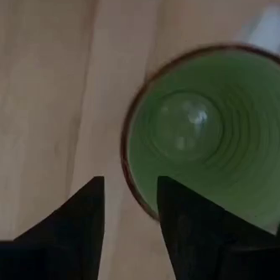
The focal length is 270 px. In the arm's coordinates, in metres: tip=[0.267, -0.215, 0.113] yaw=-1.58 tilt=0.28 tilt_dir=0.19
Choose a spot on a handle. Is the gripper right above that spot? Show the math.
Handle: pixel (270, 29)
Where the gripper would land: (132, 178)
Error right in the picture ≈ 0.108 m
Error up in the picture ≈ 0.098 m
Picture right, in the arm's axes = (cos(yaw), sin(yaw)) = (cos(-1.58), sin(-1.58)) = (-0.009, -1.000)
Picture up, in the arm's axes = (-sin(yaw), cos(yaw)) = (1.000, -0.009)
Move = error right × picture right + error up × picture up = 0.108 × (-0.009, -1.000) + 0.098 × (1.000, -0.009) = (0.097, -0.109) m
New position = tip + move = (0.267, -0.215) + (0.097, -0.109) = (0.364, -0.324) m
Distance to move = √(0.097² + (-0.109)²) = 0.146 m
Lined up (within 0.02 m)? 0.146 ≥ 0.02, so no
